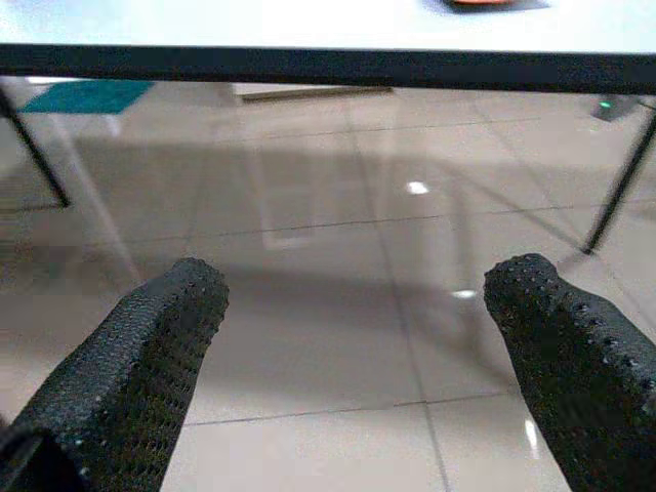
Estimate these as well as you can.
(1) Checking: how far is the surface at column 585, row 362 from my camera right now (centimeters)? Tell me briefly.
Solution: 7 centimeters from the camera.
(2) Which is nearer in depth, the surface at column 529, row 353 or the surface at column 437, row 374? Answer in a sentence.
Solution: The surface at column 529, row 353 is closer.
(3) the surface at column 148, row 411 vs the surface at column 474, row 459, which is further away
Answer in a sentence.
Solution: The surface at column 474, row 459 is further.
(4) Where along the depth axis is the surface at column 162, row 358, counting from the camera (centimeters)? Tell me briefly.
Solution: Looks like 7 centimeters.
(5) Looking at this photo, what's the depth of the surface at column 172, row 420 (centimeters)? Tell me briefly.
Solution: 8 centimeters from the camera.
